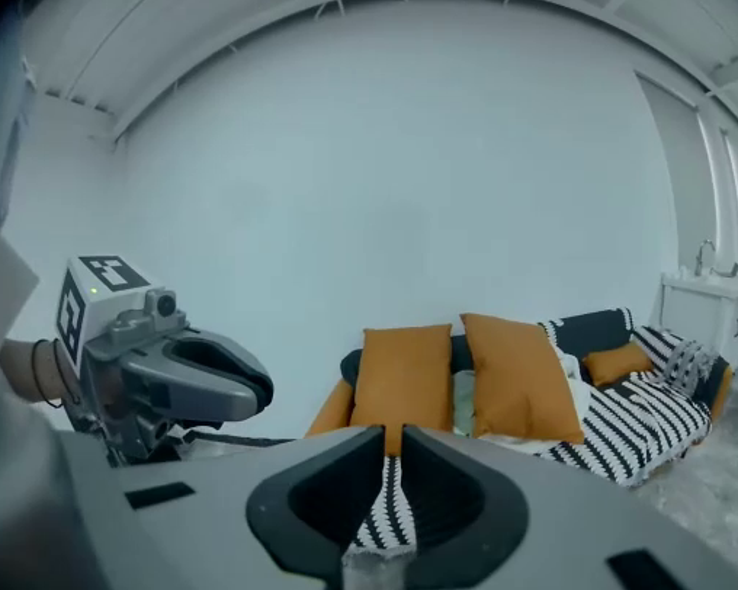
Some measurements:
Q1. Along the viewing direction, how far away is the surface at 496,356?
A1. Looks like 0.611 meters.

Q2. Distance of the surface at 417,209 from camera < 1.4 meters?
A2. Yep.

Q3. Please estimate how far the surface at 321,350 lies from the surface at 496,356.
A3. About 0.805 meters.

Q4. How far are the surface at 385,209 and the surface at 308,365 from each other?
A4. Just about 0.851 meters.

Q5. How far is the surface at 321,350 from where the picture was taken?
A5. Approximately 1.082 meters.

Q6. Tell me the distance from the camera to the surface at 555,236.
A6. About 0.812 meters from the camera.

